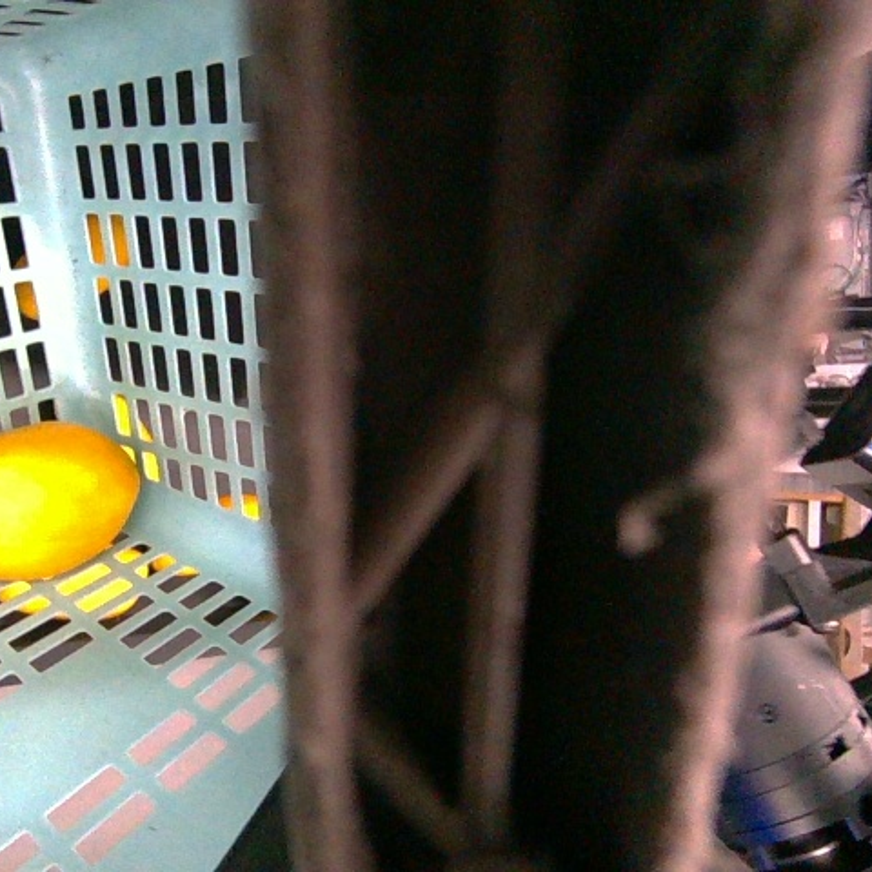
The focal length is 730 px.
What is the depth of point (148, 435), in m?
0.331
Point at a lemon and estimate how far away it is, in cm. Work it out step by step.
Location: (31, 500)
Opposite edges: (15, 431), (51, 574)
Apparent span = sqrt((51 - 15)**2 + (574 - 431)**2) = 147 px
Real span ~ 6.2 cm
Distance = focal length * real span / apparent span = 730 * 6.2 / 147 = 30.8 cm
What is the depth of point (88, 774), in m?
0.225
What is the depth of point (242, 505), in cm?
31.1
